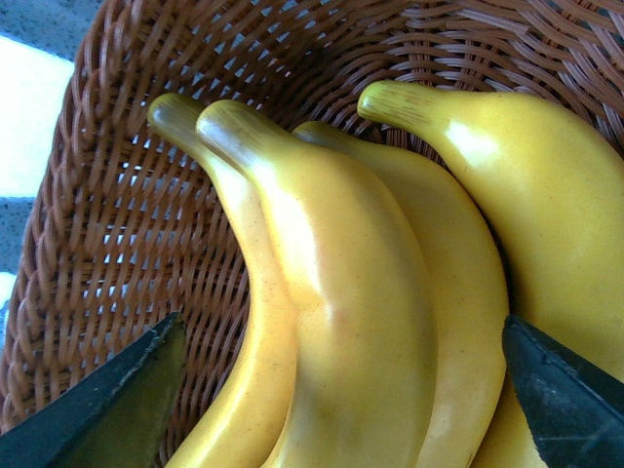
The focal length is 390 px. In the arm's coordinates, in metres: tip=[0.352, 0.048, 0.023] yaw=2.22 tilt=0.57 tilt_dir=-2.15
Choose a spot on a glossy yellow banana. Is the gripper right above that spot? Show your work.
Glossy yellow banana: at (542, 175)
Where the gripper would land: (342, 325)
Gap right in the picture ≈ 0.053 m
Gap up in the picture ≈ 0.041 m
Picture right, in the arm's axes = (cos(yaw), sin(yaw)) = (cos(2.22), sin(2.22)) = (-0.605, 0.797)
Picture up, in the arm's axes = (-sin(yaw), cos(yaw)) = (-0.797, -0.605)
Move = gap right × picture right + gap up × picture up = 0.053 × (-0.605, 0.797) + 0.041 × (-0.797, -0.605) = (-0.065, 0.017) m
New position = tip + move = (0.352, 0.048) + (-0.065, 0.017) = (0.287, 0.065) m
Length of the move = √((-0.065)² + 0.017²) = 0.067 m
Lined up (within 0.02 m)? 0.067 ≥ 0.02, so no
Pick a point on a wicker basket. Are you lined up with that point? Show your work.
Wicker basket: at (131, 243)
Where the gripper would land: (342, 325)
Gap right in the picture ≈ -0.093 m
Gap up in the picture ≈ 0.020 m
Picture right, in the arm's axes = (cos(yaw), sin(yaw)) = (cos(2.22), sin(2.22)) = (-0.605, 0.797)
Picture up, in the arm's axes = (-sin(yaw), cos(yaw)) = (-0.797, -0.605)
Move = gap right × picture right + gap up × picture up = -0.093 × (-0.605, 0.797) + 0.020 × (-0.797, -0.605) = (0.040, -0.086) m
New position = tip + move = (0.352, 0.048) + (0.040, -0.086) = (0.392, -0.038) m
Length of the move = √(0.040² + (-0.086)²) = 0.095 m
Lined up (within 0.02 m)? 0.095 ≥ 0.02, so no
